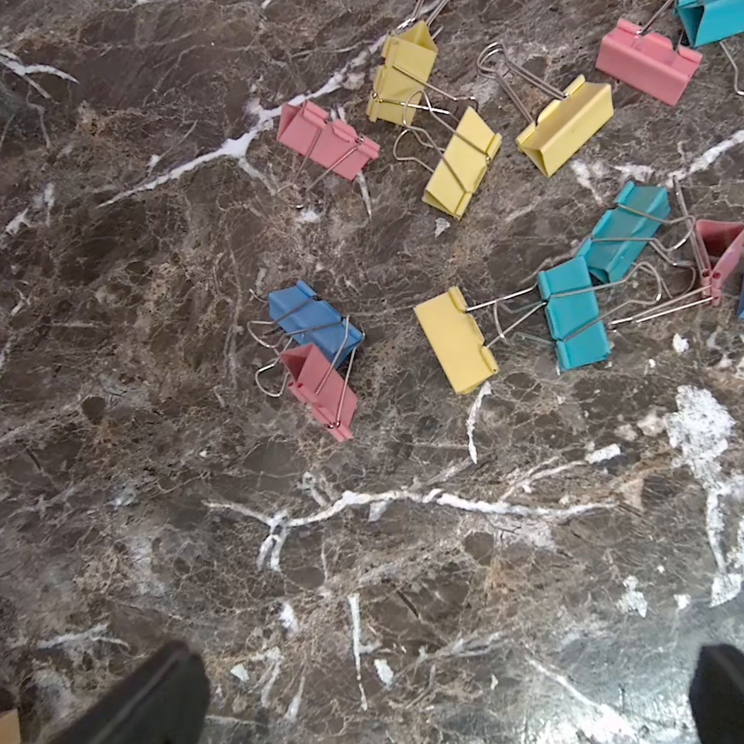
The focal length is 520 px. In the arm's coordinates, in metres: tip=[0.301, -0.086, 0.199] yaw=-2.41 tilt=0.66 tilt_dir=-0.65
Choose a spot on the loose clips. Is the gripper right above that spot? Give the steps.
Loose clips: at (573, 126)
Spot straight below the gripper: (496, 541)
Gap right in the image ≈ 0.047 m
Gap up in the image ≈ 0.209 m
Image right, in the arm's axes = (cos(yaw), sin(yaw)) = (cos(-2.41), sin(-2.41)) = (-0.744, -0.668)
Image up, in the arm's axes = (-sin(yaw), cos(yaw)) = (0.668, -0.744)
Move = gap right × image right + gap up × image up = 0.047 × (-0.744, -0.668) + 0.209 × (0.668, -0.744) = (0.105, -0.187) m
Target = tip + move = (0.301, -0.086) + (0.105, -0.187) = (0.406, -0.273) m
Length of the move = √(0.105² + (-0.187)²) = 0.214 m
Lined up (within 0.02 m)? 0.214 ≥ 0.02, so no
